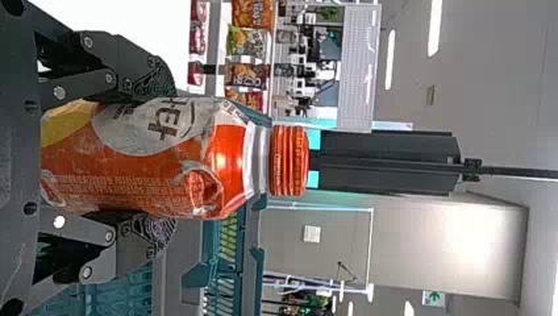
Looking through the camera, the point at (238, 84) is about 1.6 meters away.
The camera's distance to the point at (491, 98) is greater than its distance to the point at (305, 240) by 0.4 meters.
In the depth comparison of the point at (411, 30) and the point at (525, 182), the closer one is the point at (525, 182).
Of the point at (329, 254) and the point at (488, 174), nearest the camera position is the point at (488, 174).
The actual distance between the point at (525, 182) and the point at (329, 254) is close to 1.6 meters.
